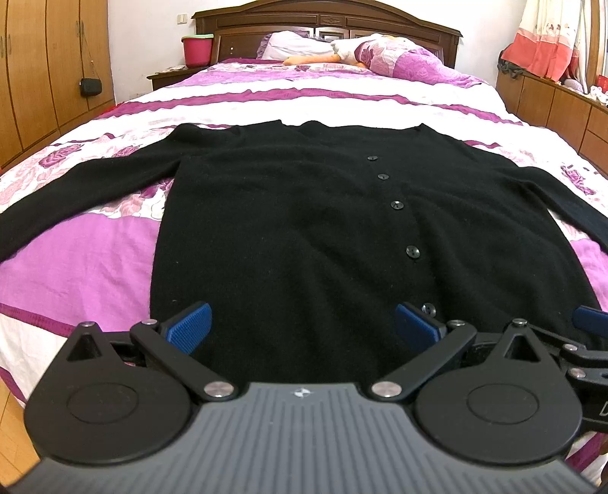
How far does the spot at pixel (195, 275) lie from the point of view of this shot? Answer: 7.6in.
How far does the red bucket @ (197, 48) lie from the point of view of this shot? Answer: 65.5in.
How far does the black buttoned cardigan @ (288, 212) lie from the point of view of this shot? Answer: 9.9in.
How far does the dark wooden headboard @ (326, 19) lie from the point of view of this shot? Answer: 66.3in.
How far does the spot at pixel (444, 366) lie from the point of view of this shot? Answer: 2.7in.
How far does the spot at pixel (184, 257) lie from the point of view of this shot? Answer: 7.9in.
